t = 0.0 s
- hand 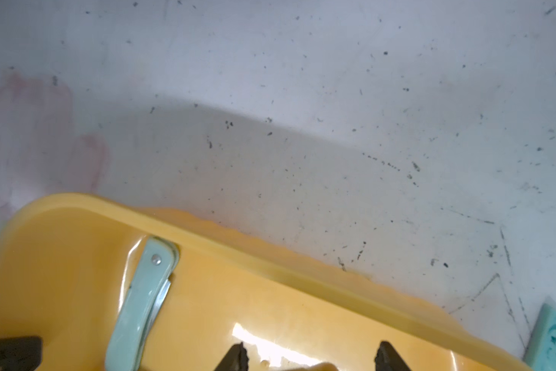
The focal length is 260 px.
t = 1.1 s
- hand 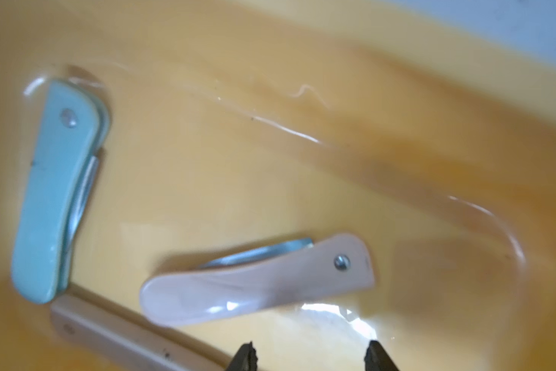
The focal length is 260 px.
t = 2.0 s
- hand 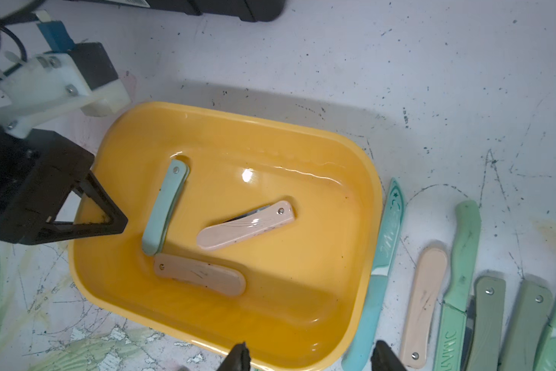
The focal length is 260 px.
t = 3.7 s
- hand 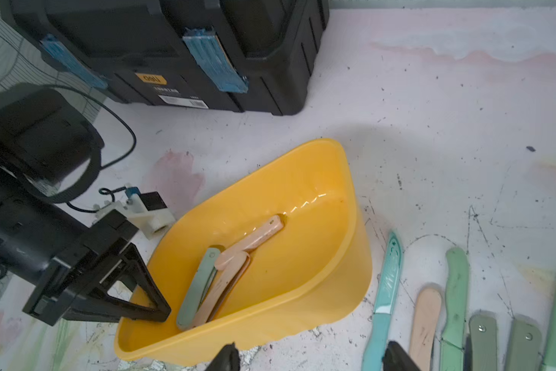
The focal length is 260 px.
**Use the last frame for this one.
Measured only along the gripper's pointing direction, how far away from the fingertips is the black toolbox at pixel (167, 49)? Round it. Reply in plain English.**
The approach-axis offset between the TCP and the black toolbox at pixel (167, 49) is 11 in.

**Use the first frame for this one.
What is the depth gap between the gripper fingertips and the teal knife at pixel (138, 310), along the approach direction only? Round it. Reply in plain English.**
Counting only the direction the gripper points, the teal knife at pixel (138, 310) is ahead of the jaw tips by 2 in.

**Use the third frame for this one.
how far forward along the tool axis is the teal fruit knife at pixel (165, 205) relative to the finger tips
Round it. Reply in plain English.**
Looking down the gripper's axis, the fingertips are behind the teal fruit knife at pixel (165, 205) by 7 in.

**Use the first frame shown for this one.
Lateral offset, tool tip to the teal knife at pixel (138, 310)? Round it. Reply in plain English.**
The side-to-side move that centers the gripper on the teal knife at pixel (138, 310) is 4 in left.

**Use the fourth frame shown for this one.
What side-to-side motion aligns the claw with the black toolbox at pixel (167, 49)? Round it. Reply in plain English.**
The left/right gap between the gripper fingers and the black toolbox at pixel (167, 49) measures 7 in left.

